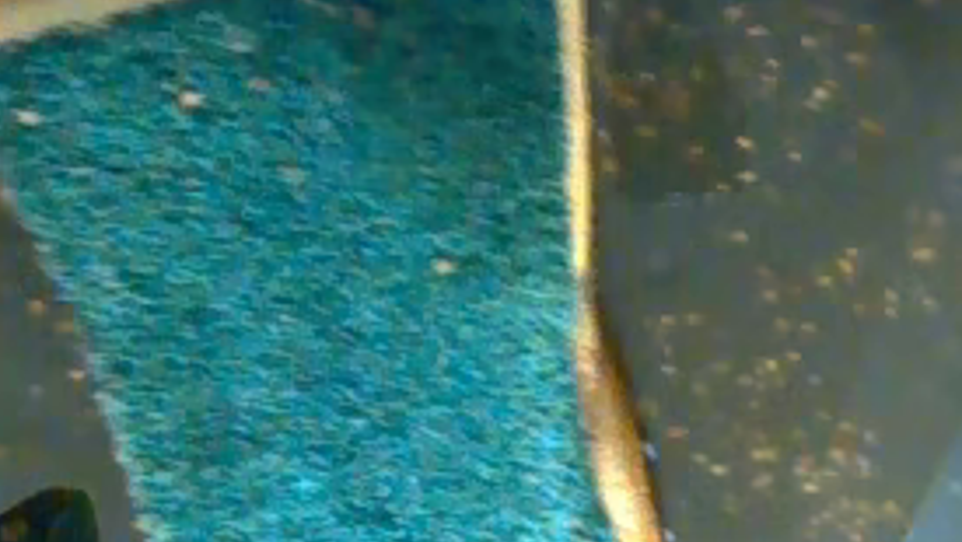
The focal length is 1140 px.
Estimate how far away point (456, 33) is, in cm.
9.6
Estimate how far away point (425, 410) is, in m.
0.106
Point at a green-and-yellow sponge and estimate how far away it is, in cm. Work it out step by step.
Pixel: (334, 291)
Edges: (85, 369), (594, 300)
Size in pixels = sqrt((594 - 85)^2 + (369 - 300)^2) = 514 px
Actual size: about 4.6 cm
Distance = focal length * actual size / size in pixels = 1140 * 4.6 / 514 = 10.2 cm
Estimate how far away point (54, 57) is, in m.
0.090
